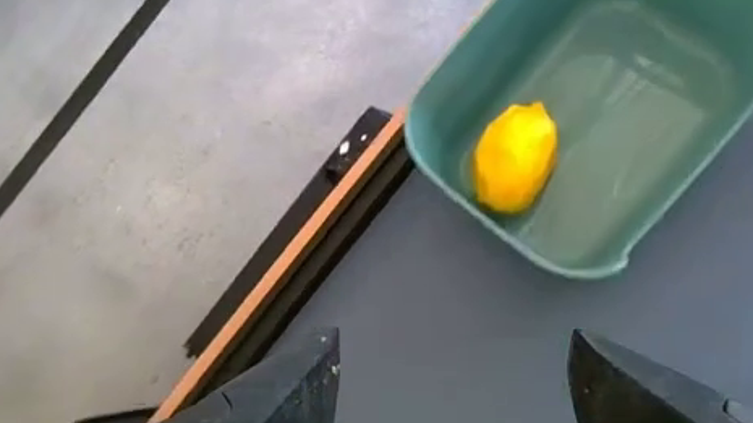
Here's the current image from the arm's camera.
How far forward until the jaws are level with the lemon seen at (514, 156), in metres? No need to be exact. 0.21 m along the approach axis.
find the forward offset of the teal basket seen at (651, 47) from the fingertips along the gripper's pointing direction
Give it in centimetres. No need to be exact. Looks like 27 cm.
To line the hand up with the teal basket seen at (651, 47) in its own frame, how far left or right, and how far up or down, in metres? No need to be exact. Go 0.15 m right and 0.07 m up.
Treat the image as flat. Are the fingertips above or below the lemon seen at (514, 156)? The fingertips appear below the lemon seen at (514, 156) in the image.
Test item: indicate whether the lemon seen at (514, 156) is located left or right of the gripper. From what I can see, right.
